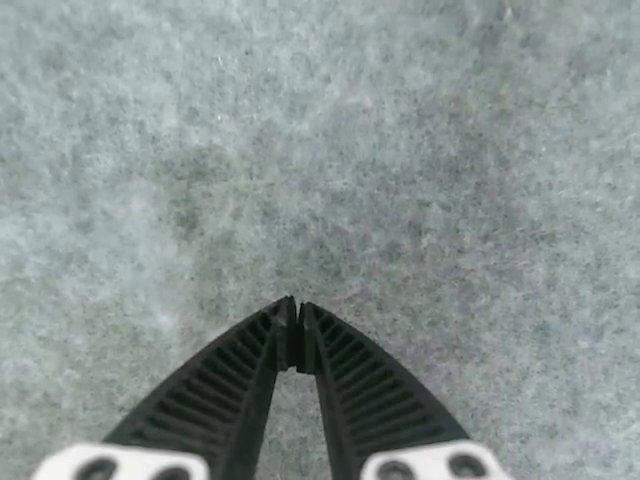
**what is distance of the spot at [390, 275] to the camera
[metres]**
0.135

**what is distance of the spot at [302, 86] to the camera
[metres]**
0.126

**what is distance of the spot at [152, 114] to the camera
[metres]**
0.122

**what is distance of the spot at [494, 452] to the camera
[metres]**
0.146

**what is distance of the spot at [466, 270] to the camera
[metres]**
0.138

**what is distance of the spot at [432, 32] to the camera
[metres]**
0.128

